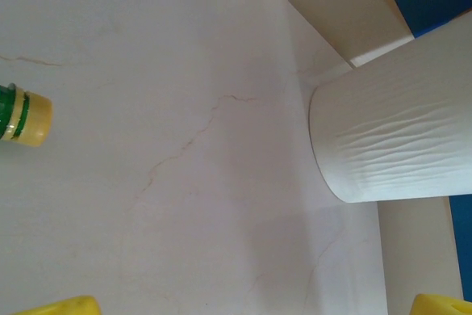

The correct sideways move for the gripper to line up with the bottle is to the left.
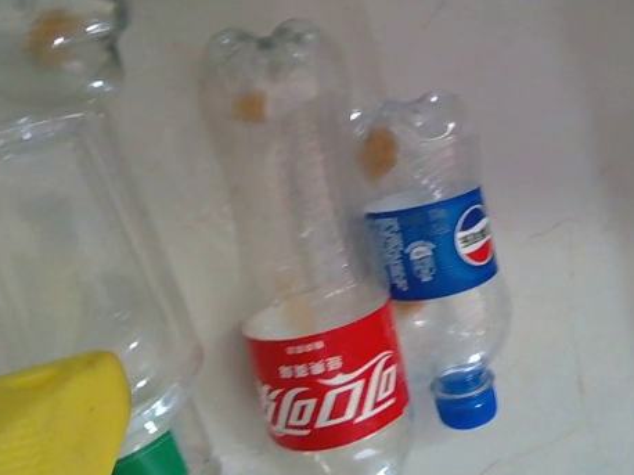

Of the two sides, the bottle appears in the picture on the right.
